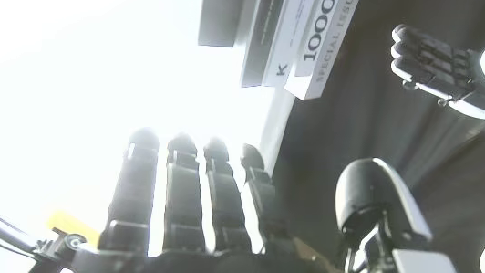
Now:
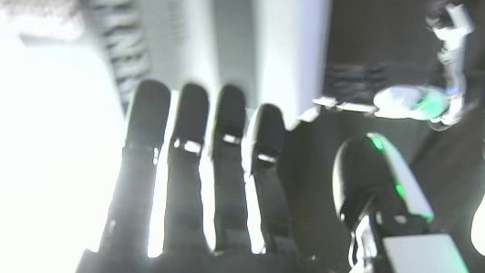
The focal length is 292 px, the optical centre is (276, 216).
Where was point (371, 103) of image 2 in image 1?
[449, 91]
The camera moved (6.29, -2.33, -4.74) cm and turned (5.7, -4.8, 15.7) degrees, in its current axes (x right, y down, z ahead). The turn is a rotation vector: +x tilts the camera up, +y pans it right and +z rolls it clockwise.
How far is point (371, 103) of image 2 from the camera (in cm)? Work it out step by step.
Match in image 1: (449, 91)
Lens distortion: too large to triangulate
Depth ≈ 39.2 cm
